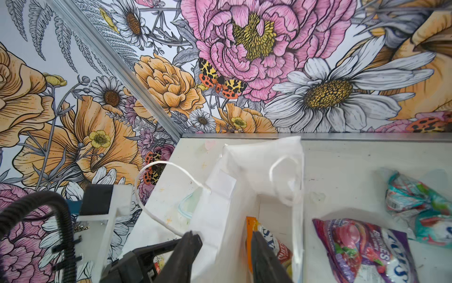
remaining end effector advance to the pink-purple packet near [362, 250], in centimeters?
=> 10.7
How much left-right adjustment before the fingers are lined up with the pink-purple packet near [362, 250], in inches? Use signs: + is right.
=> +9.7
